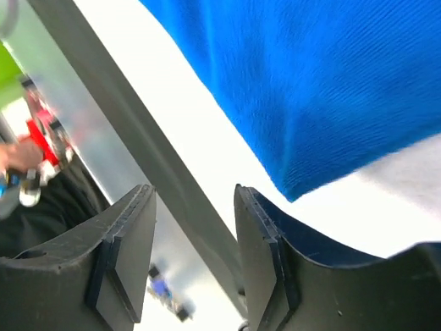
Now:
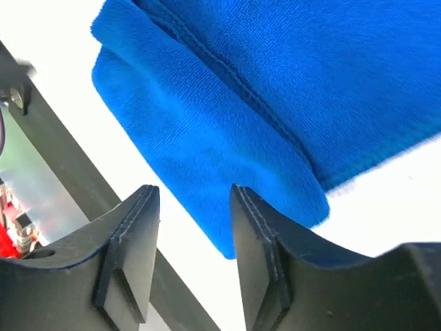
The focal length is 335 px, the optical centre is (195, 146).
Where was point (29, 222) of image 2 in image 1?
[61, 128]
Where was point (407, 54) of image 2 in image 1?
out of view
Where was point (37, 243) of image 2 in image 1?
[72, 150]
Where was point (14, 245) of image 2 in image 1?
[51, 151]
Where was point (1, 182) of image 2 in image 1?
[32, 84]
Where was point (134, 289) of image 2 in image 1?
on the gripper
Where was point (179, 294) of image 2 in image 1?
[200, 206]
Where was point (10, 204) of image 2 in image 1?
[44, 110]
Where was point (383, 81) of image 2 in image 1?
out of view
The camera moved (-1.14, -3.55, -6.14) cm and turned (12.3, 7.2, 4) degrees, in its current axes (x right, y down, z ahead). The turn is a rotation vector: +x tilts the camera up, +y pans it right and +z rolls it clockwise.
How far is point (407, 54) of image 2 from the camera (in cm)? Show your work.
In image 1: out of view, so can't triangulate
Estimated depth ≈ 11.9 cm
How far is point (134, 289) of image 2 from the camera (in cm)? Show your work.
In image 1: it moves with the camera, so can't triangulate
Estimated depth ≈ 10.2 cm
